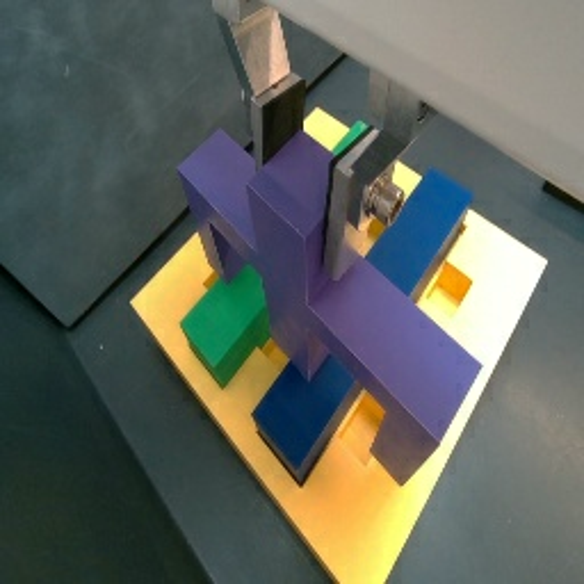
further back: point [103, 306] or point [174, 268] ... point [103, 306]
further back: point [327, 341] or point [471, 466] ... point [471, 466]
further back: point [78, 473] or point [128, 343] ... point [128, 343]
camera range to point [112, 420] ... 0.298 m
